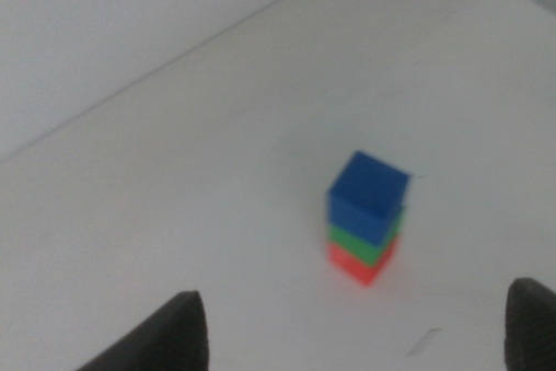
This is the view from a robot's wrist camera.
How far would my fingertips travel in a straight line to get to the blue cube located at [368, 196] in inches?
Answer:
10.9 in
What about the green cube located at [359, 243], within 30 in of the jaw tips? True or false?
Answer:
true
